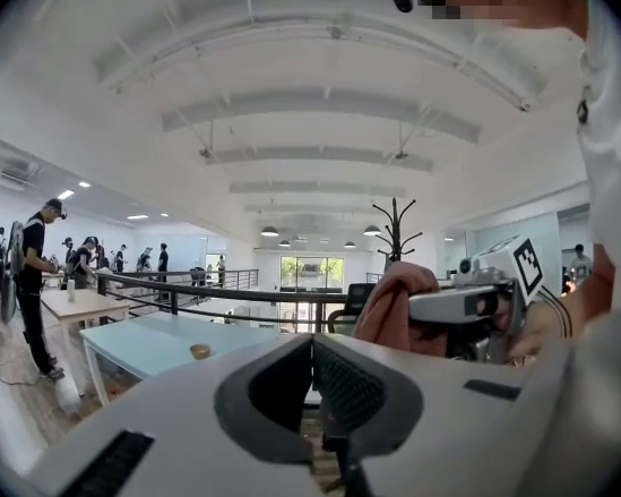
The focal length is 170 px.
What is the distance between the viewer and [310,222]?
22.266 ft

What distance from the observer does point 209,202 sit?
163.03 inches

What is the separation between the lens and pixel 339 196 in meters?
5.508

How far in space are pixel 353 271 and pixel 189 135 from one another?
7011 millimetres

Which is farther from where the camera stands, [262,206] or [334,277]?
[334,277]

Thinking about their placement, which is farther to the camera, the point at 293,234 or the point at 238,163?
the point at 293,234

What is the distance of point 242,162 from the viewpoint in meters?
3.783

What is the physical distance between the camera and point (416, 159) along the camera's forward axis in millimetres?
3500

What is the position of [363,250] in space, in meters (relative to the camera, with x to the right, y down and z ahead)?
(2.288, 0.095, 7.157)

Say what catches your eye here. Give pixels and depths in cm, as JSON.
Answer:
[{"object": "dark coat stand", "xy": [397, 228], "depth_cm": 111.0}, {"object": "white beamed ceiling", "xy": [315, 110], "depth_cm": 217.7}]

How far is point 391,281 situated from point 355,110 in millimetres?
2999

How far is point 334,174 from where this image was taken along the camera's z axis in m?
4.458

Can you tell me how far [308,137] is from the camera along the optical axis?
3.109 metres

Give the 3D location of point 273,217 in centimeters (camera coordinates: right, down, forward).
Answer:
(-151.9, -125.3, 678.2)

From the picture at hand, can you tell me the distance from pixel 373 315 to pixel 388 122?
346.6 centimetres

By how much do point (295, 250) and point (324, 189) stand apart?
292.2cm

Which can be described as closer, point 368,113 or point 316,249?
point 368,113

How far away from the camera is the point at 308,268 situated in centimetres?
700.2
